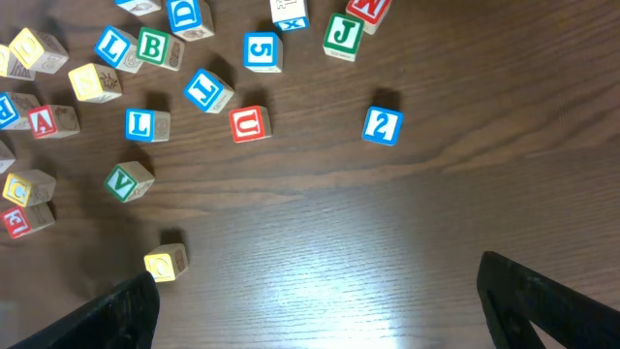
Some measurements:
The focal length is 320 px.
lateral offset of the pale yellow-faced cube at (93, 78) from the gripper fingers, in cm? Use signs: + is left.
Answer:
21.4
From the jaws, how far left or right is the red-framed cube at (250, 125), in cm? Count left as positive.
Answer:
5.4
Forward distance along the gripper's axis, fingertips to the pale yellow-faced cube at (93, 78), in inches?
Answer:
9.8
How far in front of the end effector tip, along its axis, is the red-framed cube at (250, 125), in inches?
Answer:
8.4
